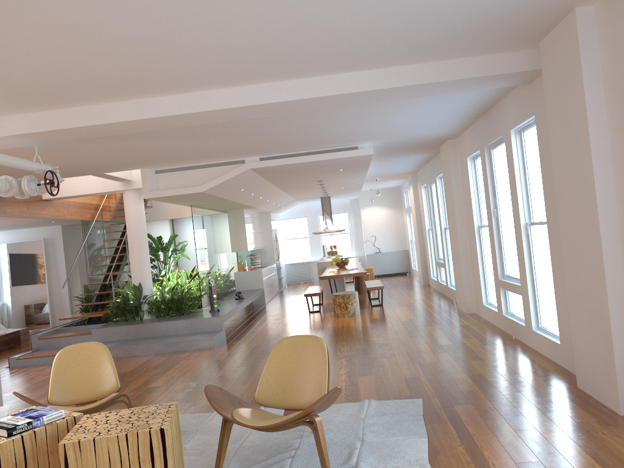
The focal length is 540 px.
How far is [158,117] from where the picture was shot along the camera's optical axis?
4.76 meters

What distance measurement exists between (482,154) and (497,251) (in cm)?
125

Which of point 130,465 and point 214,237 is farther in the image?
point 214,237

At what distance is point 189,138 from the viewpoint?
6.17 meters

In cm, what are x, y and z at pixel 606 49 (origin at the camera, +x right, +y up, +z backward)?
(195, 122, -359)

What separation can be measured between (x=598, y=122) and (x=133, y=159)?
5.53 m

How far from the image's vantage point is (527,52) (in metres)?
4.53

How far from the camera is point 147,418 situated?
3046mm

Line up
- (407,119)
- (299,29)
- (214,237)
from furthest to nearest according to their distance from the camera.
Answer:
(214,237)
(407,119)
(299,29)

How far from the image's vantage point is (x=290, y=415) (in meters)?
3.21

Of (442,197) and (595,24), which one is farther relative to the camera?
(442,197)

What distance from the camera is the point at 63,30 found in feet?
10.4

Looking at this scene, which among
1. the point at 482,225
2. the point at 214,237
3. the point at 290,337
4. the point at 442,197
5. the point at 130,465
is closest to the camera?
the point at 130,465

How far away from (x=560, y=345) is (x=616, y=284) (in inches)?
58.1

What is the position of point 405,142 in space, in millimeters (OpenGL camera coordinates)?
(1409, 1381, -8139)

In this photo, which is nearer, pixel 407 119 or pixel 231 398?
pixel 231 398

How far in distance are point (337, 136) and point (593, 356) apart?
411 cm

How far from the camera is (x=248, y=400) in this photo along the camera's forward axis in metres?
5.00

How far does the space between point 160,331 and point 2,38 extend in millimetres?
5922

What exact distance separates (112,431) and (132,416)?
0.78ft

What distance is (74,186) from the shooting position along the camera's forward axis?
916cm

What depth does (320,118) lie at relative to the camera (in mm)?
5867

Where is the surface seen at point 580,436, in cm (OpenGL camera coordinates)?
(170, -128, -342)
